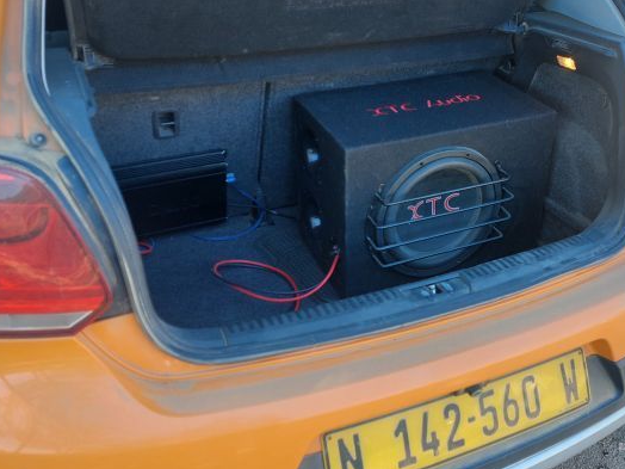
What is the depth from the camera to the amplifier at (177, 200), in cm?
224.6
